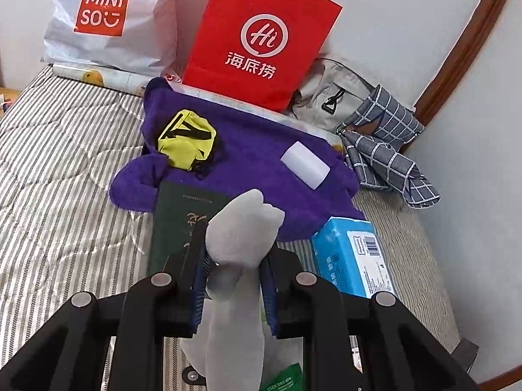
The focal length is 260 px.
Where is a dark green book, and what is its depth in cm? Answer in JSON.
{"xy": [178, 225], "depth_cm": 23.3}
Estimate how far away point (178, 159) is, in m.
0.34
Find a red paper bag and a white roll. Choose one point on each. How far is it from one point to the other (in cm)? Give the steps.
Red paper bag: pixel (262, 36), depth ≈ 43.2 cm
White roll: pixel (305, 165), depth ≈ 43.3 cm
Offset in the image plane ≈ 24.0 cm
Depth offset = 43.3 - 43.2 = 0.1 cm
Distance = √(offset in the image plane² + depth offset²) = √(24.0² + 0.1²) = 24.0 cm
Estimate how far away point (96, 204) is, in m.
0.27
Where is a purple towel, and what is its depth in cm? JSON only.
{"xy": [258, 156], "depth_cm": 43.5}
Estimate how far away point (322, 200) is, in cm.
41.7
